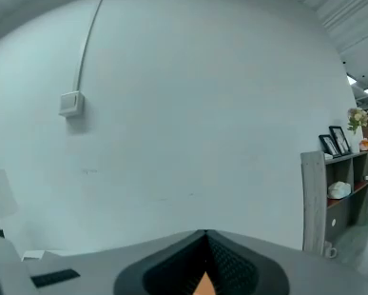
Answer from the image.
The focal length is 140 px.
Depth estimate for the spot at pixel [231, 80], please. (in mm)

598 mm

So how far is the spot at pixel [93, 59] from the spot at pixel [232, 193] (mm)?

827 mm

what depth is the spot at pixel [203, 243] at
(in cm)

9.2 cm

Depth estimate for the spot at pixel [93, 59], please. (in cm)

54.4 cm

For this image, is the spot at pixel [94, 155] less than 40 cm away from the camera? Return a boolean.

false

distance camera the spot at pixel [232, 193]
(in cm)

53.6 cm

